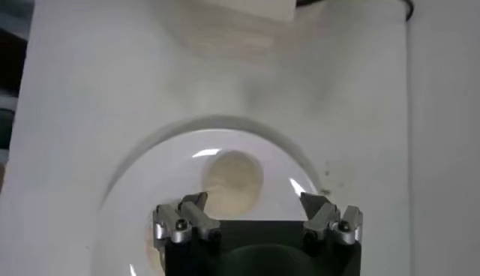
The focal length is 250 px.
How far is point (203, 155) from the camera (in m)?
0.330
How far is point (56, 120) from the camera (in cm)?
32.5
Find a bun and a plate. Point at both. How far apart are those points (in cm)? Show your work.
Bun: pixel (232, 179), depth: about 34.1 cm
Plate: pixel (151, 195), depth: about 32.1 cm
Difference across the image: about 10.8 cm
Depth difference = 34.1 - 32.1 = 2.0 cm
Distance = sqrt(difference across the image^2 + depth difference^2) = sqrt(10.8^2 + 2.0^2) = 11.0 cm
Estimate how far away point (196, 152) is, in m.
0.327
